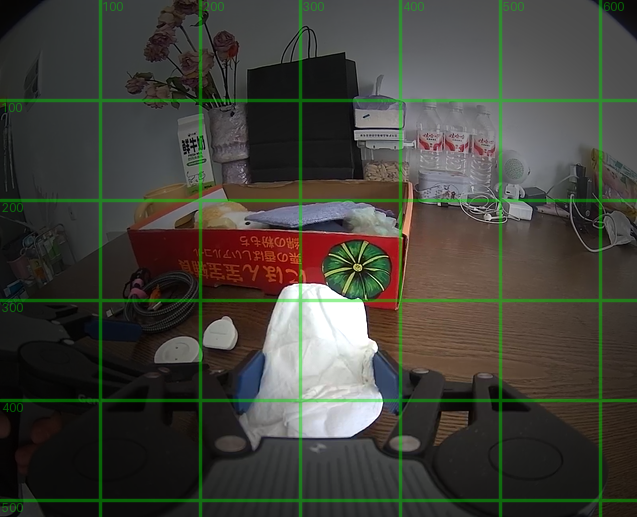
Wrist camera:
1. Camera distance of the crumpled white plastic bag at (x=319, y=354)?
~13.8 centimetres
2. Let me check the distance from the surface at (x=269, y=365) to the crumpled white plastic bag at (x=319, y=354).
~2.4 centimetres
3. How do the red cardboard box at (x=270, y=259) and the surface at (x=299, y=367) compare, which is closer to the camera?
the surface at (x=299, y=367)
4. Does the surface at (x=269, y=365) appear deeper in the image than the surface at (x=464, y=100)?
no
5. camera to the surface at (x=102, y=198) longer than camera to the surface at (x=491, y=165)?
yes
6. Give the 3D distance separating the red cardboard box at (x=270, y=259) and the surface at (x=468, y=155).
~54.7 centimetres
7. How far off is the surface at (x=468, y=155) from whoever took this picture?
~55.5 centimetres
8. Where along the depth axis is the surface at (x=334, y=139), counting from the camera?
~57.4 centimetres
